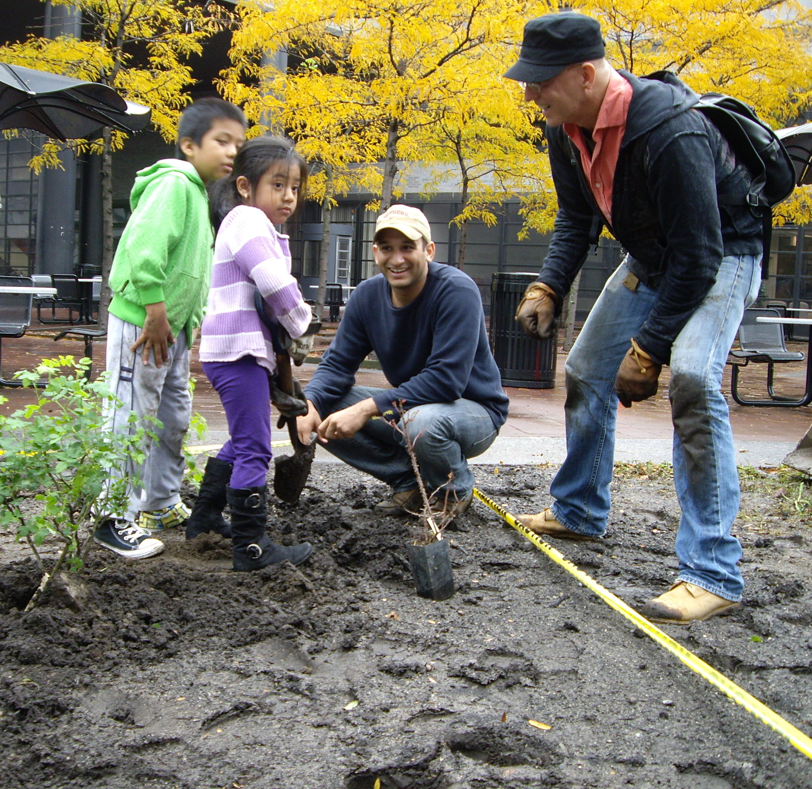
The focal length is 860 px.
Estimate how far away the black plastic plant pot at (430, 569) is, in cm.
287.5
